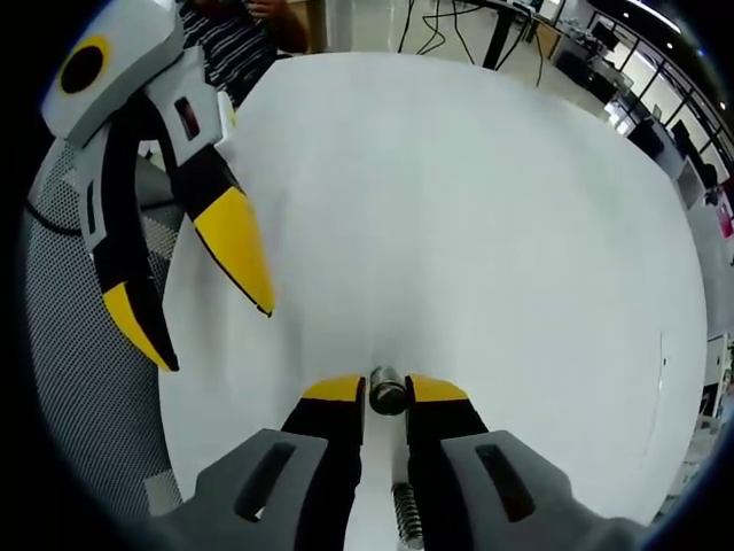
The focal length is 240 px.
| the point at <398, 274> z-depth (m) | 0.158 |
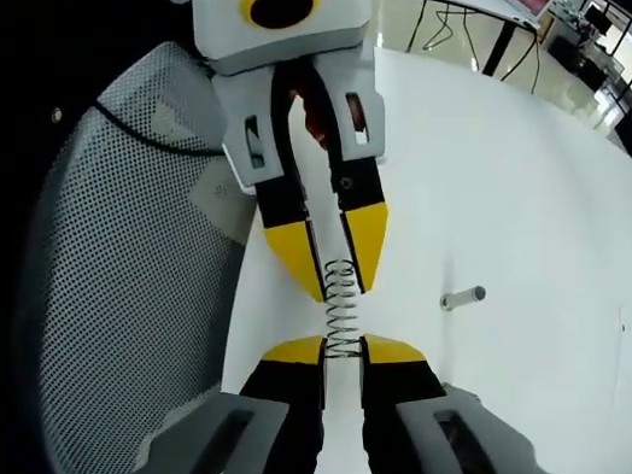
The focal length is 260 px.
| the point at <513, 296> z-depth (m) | 0.206 |
